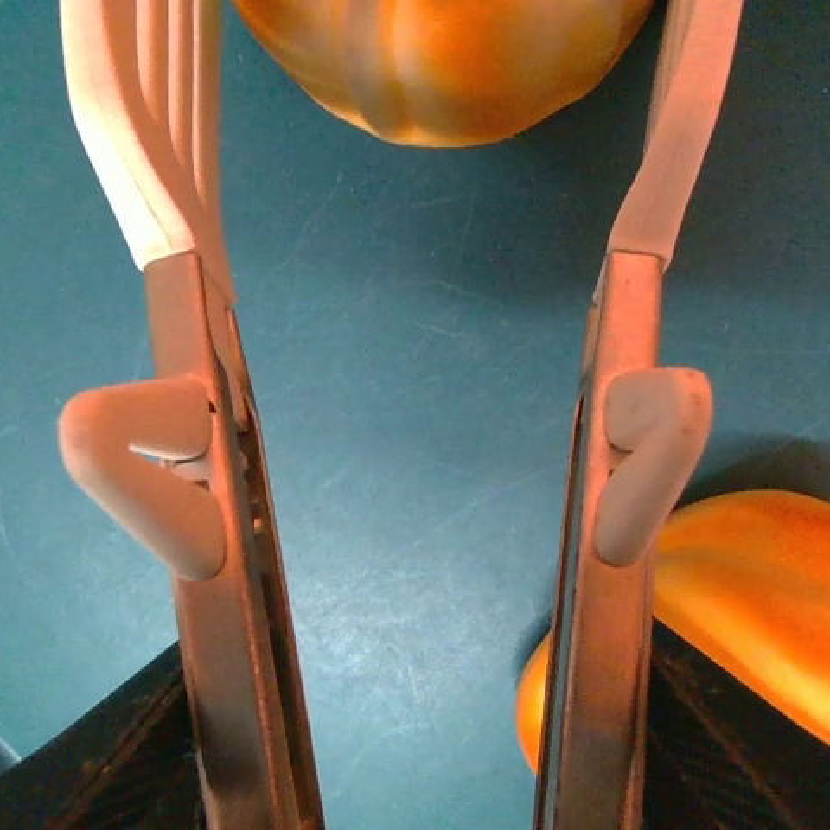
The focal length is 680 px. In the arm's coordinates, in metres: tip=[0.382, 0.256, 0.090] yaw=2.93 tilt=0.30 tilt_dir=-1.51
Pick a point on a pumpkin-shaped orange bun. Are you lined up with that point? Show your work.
Pumpkin-shaped orange bun: at (427, 73)
Going straight down, the gripper lands at: (444, 499)
Gap right in the picture: about 0.000 m
Gap up in the picture: about 0.084 m
Picture right, in the arm's axes = (cos(yaw), sin(yaw)) = (cos(2.93), sin(2.93)) = (-0.978, 0.210)
Picture up, in the arm's axes = (-sin(yaw), cos(yaw)) = (-0.210, -0.978)
Move = gap right * picture right + gap up * picture up = 0.000 * (-0.978, 0.210) + 0.084 * (-0.210, -0.978) = (-0.018, -0.082) m
Target = tip + move = (0.382, 0.256) + (-0.018, -0.082) = (0.364, 0.174) m
Distance to move = sqrt((-0.018)^2 + (-0.082)^2) = 0.084 m
Lined up (within 0.02 m)? 0.084 >= 0.02, so no
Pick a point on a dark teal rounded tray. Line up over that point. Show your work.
Dark teal rounded tray: at (415, 280)
Going straight down, the gripper lands at: (444, 499)
Gap right in the picture: about -0.006 m
Gap up in the picture: about 0.053 m
Picture right, in the arm's axes = (cos(yaw), sin(yaw)) = (cos(2.93), sin(2.93)) = (-0.978, 0.210)
Picture up, in the arm's axes = (-sin(yaw), cos(yaw)) = (-0.210, -0.978)
Move = gap right * picture right + gap up * picture up = -0.006 * (-0.978, 0.210) + 0.053 * (-0.210, -0.978) = (-0.005, -0.053) m
Target = tip + move = (0.382, 0.256) + (-0.005, -0.053) = (0.377, 0.203) m
Distance to move = sqrt((-0.005)^2 + (-0.053)^2) = 0.053 m
Lined up before moving (within 0.02 m)? 0.053 >= 0.02, so no
